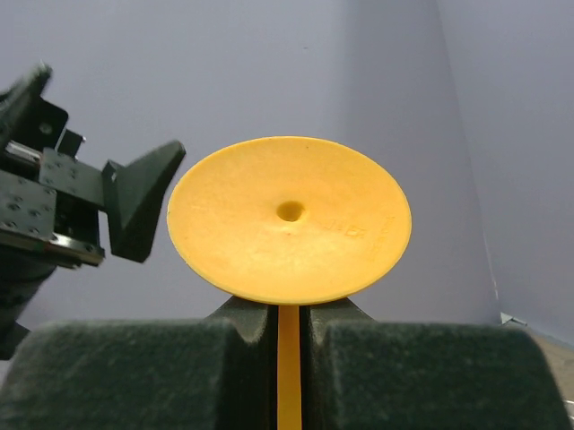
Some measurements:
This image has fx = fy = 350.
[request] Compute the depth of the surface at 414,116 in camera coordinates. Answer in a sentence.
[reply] From the viewpoint of this photo, the surface at 414,116 is 0.707 m away.
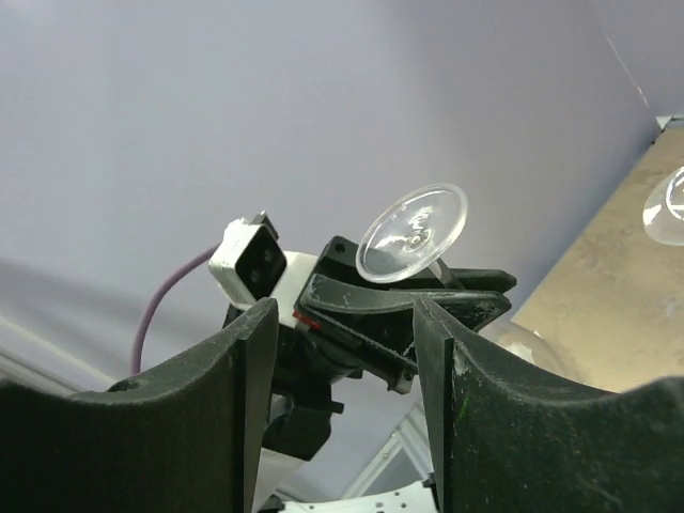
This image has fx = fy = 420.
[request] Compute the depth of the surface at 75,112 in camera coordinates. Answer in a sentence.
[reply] From the viewpoint of this photo, the surface at 75,112 is 0.564 m away.
